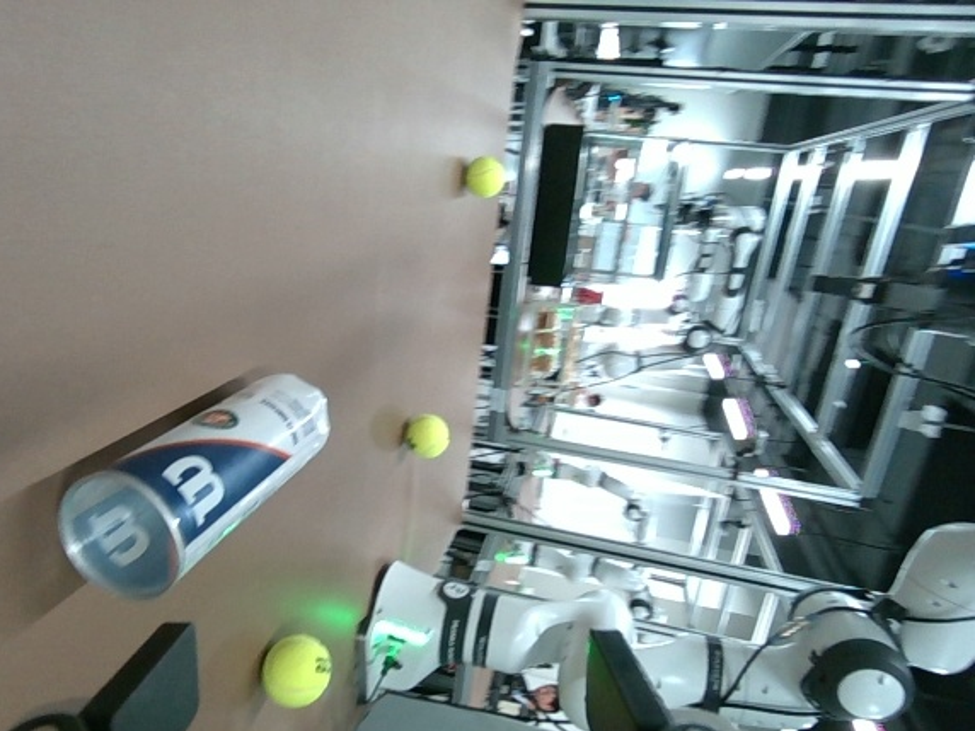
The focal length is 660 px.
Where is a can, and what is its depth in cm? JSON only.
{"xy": [144, 518], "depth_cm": 35.2}
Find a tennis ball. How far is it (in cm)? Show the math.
Location: (299, 663)
Edge pixels: (271, 696), (322, 645)
Size in the image = sqrt((322 - 271)^2 + (696 - 645)^2) = 72 px
True size ≈ 6.7 cm
Distance = focal length * true size / size in the image = 660 * 6.7 / 72 = 61.4 cm
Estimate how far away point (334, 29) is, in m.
0.58
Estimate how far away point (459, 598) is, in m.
1.00
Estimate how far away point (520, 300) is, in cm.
225.4
